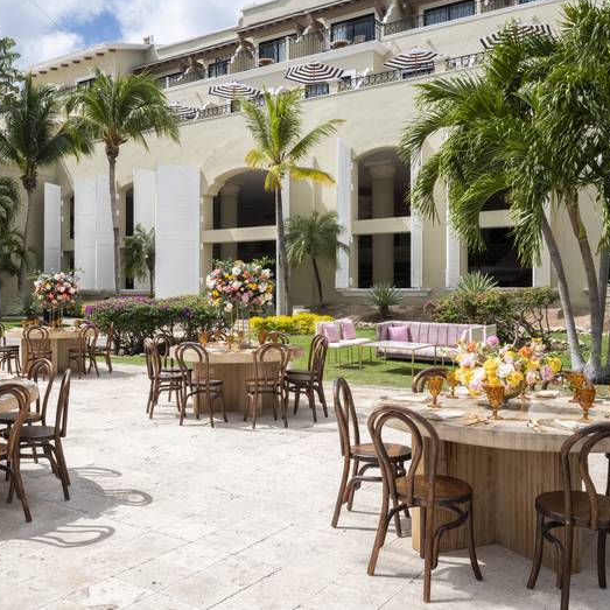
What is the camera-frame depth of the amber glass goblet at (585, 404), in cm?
424.2
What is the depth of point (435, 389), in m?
4.67
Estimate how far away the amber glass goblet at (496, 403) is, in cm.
427.0
